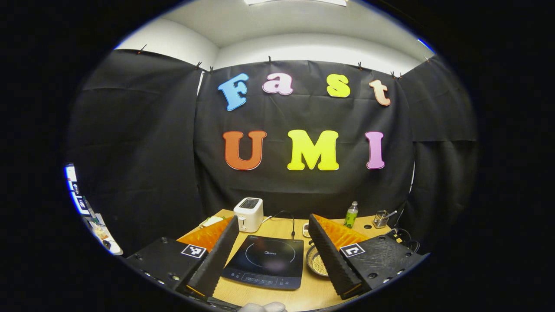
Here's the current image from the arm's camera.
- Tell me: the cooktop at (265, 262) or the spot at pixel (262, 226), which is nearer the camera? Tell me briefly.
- The cooktop at (265, 262) is the nearer one.
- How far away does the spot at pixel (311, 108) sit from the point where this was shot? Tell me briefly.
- It's 88.0 cm away.
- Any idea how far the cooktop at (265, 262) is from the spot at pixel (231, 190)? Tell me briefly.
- 64.1 cm
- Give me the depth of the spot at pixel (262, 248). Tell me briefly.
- Its depth is about 46.1 cm.
